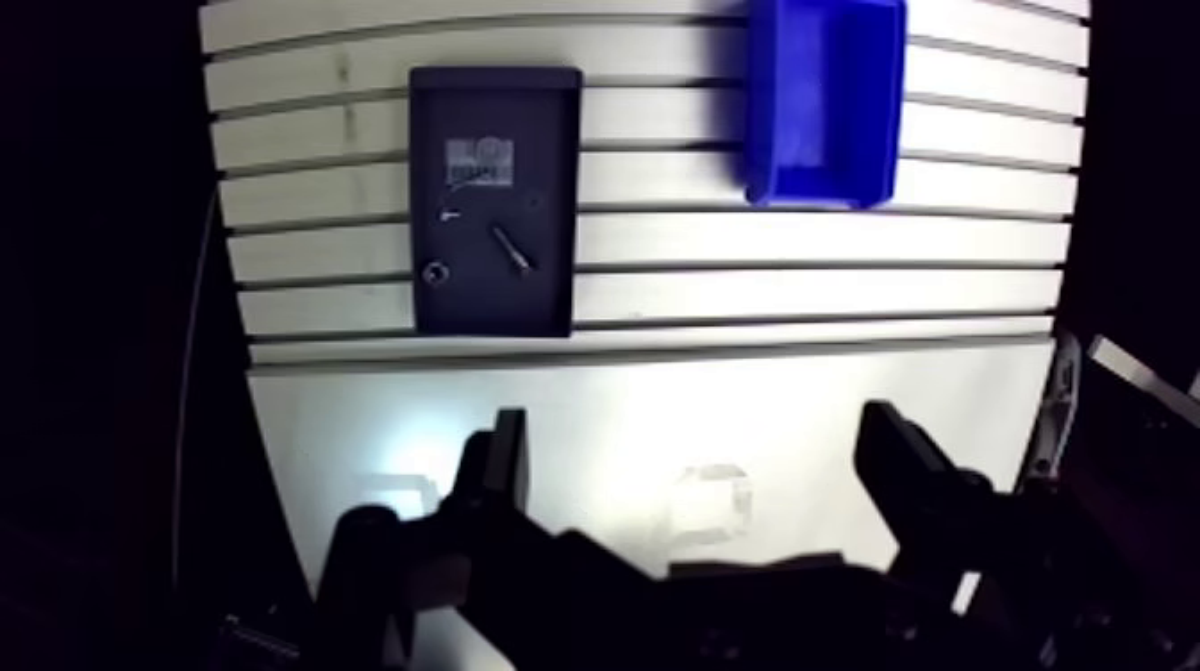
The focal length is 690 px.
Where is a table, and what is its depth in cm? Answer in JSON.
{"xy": [806, 286], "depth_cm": 56.6}
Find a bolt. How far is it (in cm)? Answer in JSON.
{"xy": [515, 247], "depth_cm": 53.1}
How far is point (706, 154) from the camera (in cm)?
52.0
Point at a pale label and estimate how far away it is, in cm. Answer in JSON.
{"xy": [477, 166], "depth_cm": 51.1}
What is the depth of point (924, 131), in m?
0.511
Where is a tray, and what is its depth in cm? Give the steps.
Position in the image: (543, 304)
Endpoints: (411, 201), (575, 201)
Span in the image = 575 - 411 = 164 px
True span ≈ 12.8 cm
Depth = focal length * true span / span in the image = 690 * 12.8 / 164 = 53.9 cm
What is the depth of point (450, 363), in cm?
57.4
